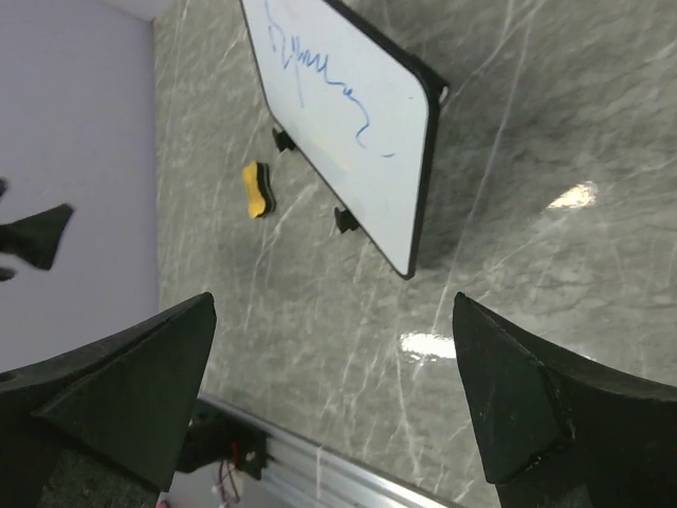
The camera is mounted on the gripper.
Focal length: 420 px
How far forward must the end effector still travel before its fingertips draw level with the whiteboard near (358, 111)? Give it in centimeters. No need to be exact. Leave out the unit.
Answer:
18
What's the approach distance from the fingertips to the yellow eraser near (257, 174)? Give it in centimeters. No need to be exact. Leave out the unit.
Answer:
35
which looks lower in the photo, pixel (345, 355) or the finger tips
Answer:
pixel (345, 355)
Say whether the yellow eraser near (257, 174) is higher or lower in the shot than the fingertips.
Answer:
higher
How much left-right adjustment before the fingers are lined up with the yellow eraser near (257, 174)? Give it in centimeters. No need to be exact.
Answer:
11 left
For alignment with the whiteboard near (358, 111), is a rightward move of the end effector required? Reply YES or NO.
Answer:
YES
